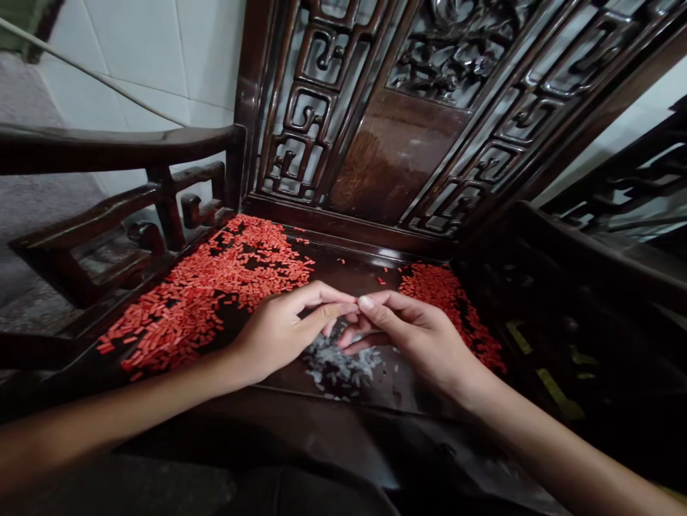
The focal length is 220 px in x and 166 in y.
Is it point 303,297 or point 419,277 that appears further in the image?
point 419,277

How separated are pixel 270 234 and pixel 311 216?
0.369 feet

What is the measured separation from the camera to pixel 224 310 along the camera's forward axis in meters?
0.300

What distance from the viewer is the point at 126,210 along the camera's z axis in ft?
0.640

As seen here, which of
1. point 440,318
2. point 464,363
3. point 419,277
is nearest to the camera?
point 464,363

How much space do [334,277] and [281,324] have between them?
0.248 metres

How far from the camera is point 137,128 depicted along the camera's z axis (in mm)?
436

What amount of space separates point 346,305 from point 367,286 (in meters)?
0.225

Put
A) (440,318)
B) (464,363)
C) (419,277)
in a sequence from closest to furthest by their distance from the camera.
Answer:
(464,363) < (440,318) < (419,277)

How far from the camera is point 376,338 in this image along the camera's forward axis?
0.836 feet

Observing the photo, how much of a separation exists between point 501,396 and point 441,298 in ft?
1.014

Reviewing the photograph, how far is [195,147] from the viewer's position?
0.248 metres

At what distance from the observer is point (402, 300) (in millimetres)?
238

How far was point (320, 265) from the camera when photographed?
17.77 inches

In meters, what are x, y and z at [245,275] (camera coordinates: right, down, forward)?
(-0.168, 0.040, 0.363)

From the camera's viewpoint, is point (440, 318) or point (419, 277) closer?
point (440, 318)

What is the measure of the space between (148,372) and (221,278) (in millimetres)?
173

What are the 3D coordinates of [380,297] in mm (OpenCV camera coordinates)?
(37, 55, 236)

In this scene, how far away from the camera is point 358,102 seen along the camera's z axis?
0.374 meters

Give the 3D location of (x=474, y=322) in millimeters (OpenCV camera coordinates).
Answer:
(238, 159, 446)

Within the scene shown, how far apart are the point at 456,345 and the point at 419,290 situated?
0.934ft

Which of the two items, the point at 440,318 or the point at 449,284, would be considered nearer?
the point at 440,318

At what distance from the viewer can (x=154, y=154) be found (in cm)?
21.3
